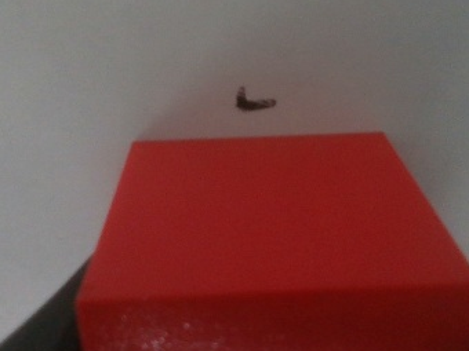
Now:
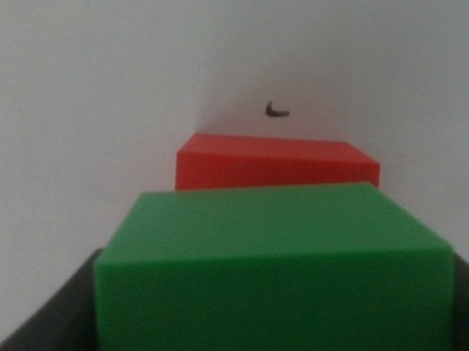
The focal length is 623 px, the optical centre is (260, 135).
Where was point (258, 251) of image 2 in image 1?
moved
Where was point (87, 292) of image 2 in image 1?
on the gripper
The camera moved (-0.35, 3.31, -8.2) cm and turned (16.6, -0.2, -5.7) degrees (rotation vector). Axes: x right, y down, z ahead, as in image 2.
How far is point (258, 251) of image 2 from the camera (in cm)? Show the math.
Match in image 1: it moved, so can't triangulate
Depth by eye ≈ 8.9 cm
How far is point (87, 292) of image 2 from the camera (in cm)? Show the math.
Match in image 1: it moves with the camera, so can't triangulate
Depth by eye ≈ 9.8 cm
